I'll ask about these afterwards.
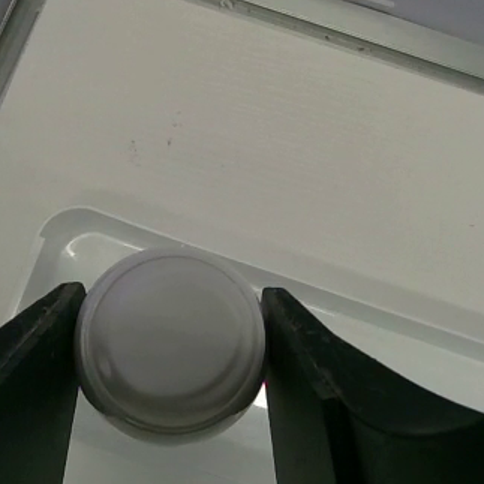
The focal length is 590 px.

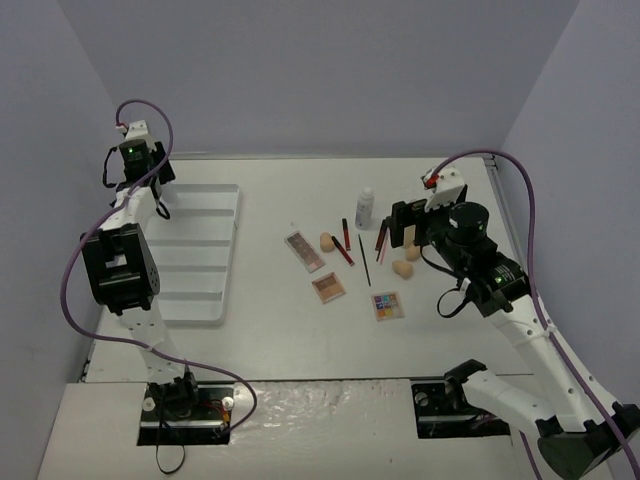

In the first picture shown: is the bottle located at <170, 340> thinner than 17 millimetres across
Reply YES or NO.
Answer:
NO.
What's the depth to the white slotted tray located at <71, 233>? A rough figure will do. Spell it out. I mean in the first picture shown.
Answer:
Two hundred eighty-three millimetres.
